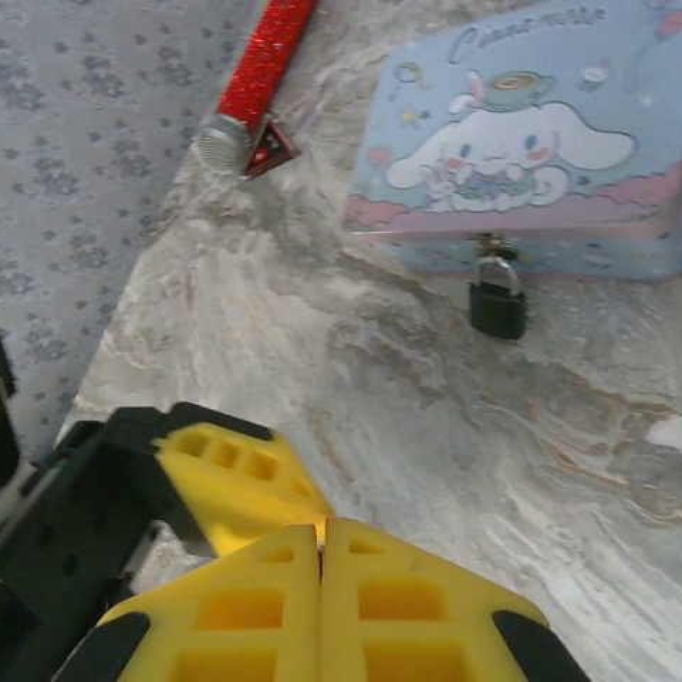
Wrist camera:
narrower than 0.044m, the padlock? Reply YES or NO. Answer: YES.
Between the red glittery tube and the padlock, which is nearer the lens? Answer: The padlock.
